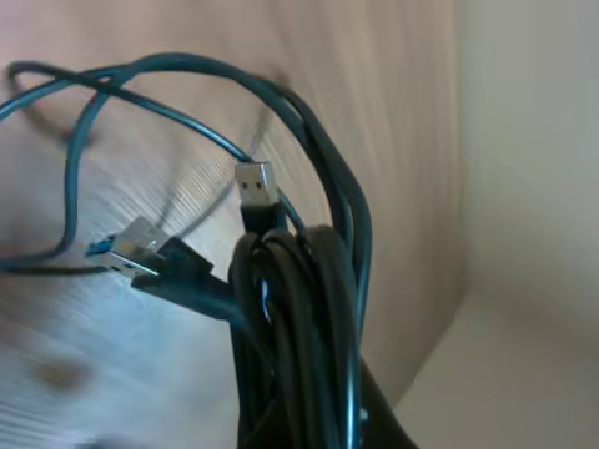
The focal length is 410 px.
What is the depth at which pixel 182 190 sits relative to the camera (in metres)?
0.27

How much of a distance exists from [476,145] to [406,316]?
30.6 centimetres

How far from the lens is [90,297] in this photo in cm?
25.9

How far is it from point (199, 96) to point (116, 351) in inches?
7.17

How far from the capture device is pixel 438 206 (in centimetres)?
57.5

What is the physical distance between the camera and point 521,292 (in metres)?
0.72

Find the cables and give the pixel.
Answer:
(298, 293)

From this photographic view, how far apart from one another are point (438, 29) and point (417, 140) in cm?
11.6

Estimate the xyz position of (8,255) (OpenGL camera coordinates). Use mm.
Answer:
(-147, -16, -217)

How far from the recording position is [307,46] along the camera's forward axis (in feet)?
0.95

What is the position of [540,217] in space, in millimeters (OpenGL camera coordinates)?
(348, 10, -553)

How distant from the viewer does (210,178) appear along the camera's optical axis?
282mm

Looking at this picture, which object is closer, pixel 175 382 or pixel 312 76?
pixel 312 76

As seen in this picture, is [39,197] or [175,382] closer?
[39,197]

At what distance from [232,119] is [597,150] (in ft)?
1.33

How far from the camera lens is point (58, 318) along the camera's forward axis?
251 millimetres

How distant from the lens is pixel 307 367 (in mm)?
74

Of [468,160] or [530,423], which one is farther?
[530,423]
